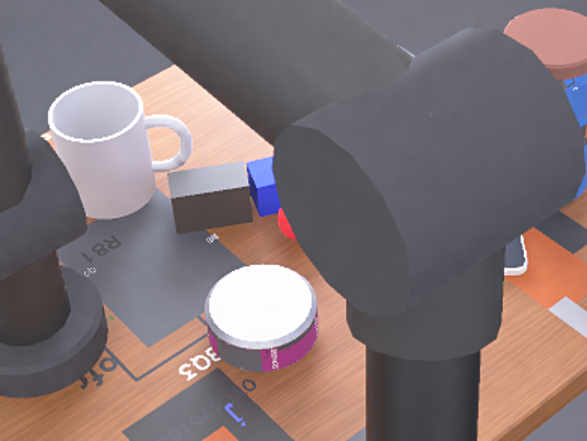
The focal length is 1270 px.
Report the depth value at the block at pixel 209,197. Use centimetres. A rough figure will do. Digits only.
104
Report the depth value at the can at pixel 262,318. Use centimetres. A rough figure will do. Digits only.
94
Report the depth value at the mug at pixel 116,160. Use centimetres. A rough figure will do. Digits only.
104
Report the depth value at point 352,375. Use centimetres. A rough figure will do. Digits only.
95
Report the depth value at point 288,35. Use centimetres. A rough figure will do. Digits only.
51
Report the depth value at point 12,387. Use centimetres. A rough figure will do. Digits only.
93
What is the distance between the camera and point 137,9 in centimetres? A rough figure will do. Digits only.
54
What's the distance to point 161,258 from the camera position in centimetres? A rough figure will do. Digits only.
104
